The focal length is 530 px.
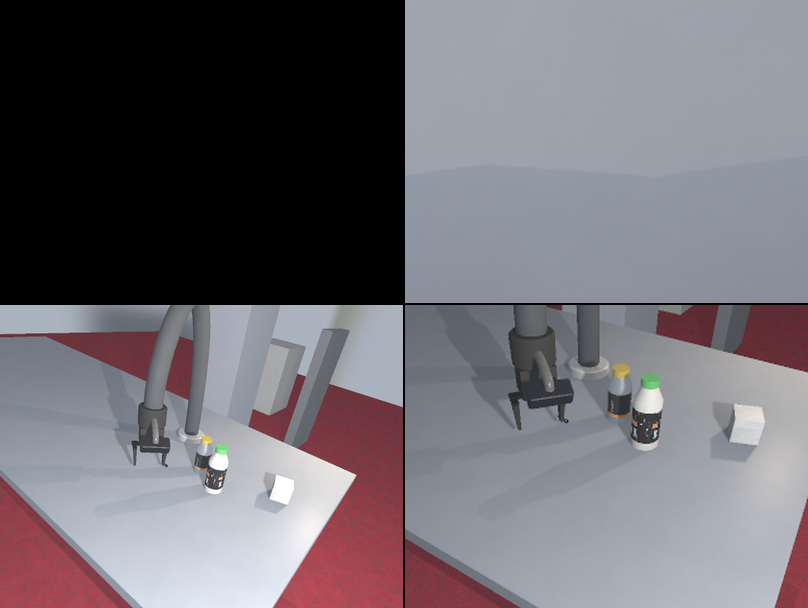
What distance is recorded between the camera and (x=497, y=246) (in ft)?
0.413

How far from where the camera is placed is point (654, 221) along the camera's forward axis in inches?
4.99

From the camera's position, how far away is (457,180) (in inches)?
4.74

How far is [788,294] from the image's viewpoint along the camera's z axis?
0.444 ft
